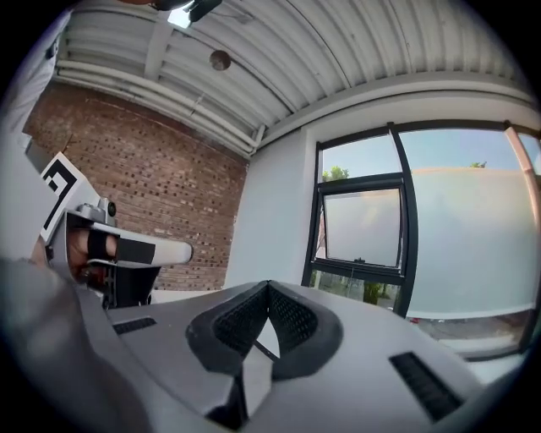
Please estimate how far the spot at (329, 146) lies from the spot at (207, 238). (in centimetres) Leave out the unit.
208.3

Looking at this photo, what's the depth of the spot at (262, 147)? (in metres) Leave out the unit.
2.029

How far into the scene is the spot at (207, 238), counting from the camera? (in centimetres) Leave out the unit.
170.1

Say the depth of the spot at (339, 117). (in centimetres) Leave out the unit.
108.4

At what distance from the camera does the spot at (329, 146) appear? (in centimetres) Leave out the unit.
146.9

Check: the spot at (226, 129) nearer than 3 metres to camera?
yes

